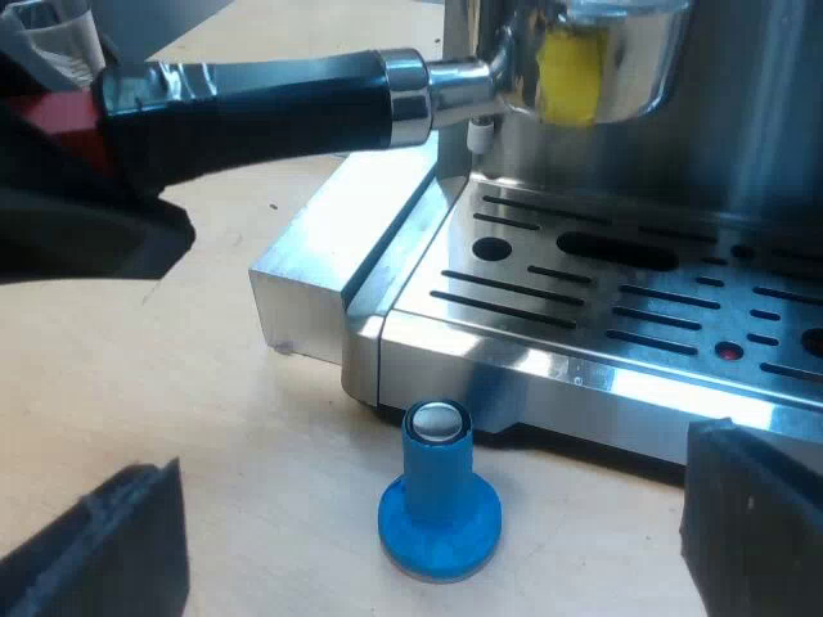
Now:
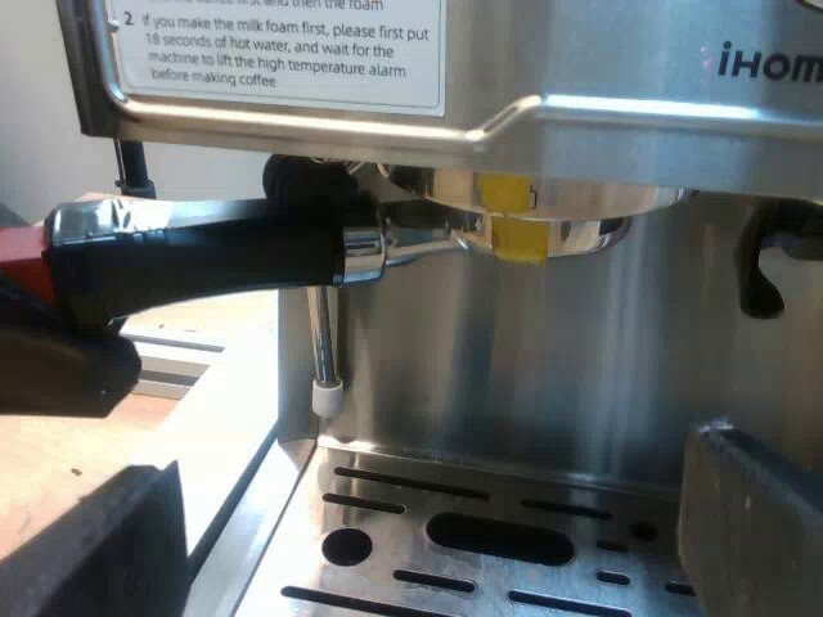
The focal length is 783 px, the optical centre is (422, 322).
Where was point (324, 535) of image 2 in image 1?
[474, 240]
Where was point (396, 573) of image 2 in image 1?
[529, 268]
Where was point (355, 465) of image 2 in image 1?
[500, 195]
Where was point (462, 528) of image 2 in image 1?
[586, 243]
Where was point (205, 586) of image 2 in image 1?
[383, 268]
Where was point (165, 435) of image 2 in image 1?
[347, 170]
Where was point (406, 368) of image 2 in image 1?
hidden
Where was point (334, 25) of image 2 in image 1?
out of view
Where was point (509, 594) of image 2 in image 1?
[619, 286]
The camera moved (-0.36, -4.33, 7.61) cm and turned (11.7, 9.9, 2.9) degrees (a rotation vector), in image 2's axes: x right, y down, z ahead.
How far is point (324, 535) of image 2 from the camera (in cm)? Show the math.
Same point in image 1: (474, 240)
Lens distortion: small
Without the rotation = (474, 240) rotated by (-11.7, -9.9, -2.9) degrees = (338, 402)
Shift in y = 402 − 535 = -133 px
Pixels from centre = 402 − 322 = 80 px
Depth = (focal length × move down − pixels from centre × move ahead) ÷ shift = (783 × (-4.33) − 80 × 7.61) ÷ (-133) = (-3390.39 − 608.8) ÷ (-133) = -3999.19 ÷ (-133) = 30.1 cm
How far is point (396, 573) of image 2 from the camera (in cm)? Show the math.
Same point in image 1: (529, 268)
Lens distortion: small
Without the rotation = (529, 268) rotated by (-11.7, -9.9, -2.9) degrees = (394, 427)
Shift in y = 427 − 573 = -146 px
Pixels from centre = 427 − 322 = 105 px
Depth = (focal length × move down − pixels from centre × move ahead) ÷ shift = (783 × (-4.33) − 105 × 7.61) ÷ (-146) = (-3390.39 − 799.05) ÷ (-146) = -4189.44 ÷ (-146) = 28.7 cm
